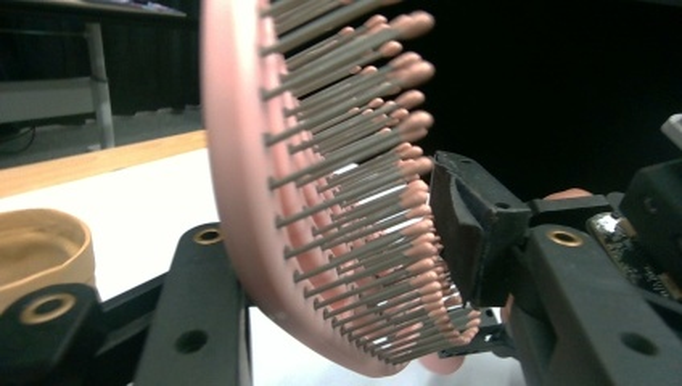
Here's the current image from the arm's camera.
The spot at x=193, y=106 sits 2.404 m from the camera.
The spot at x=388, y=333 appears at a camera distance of 0.111 m.
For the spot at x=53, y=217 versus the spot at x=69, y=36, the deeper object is the spot at x=69, y=36.
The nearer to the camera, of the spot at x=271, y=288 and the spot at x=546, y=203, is the spot at x=271, y=288.
